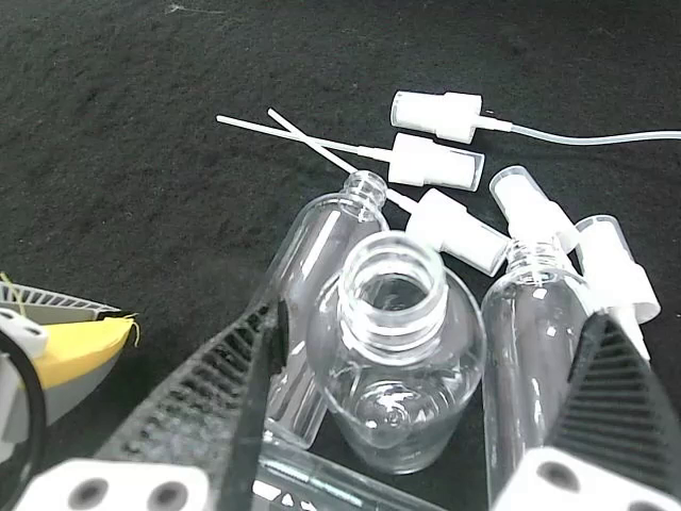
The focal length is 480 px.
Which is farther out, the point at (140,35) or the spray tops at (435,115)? the point at (140,35)
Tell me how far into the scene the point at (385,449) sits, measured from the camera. 13.3 cm from the camera.
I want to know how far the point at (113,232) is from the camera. It's about 24.4 cm away.
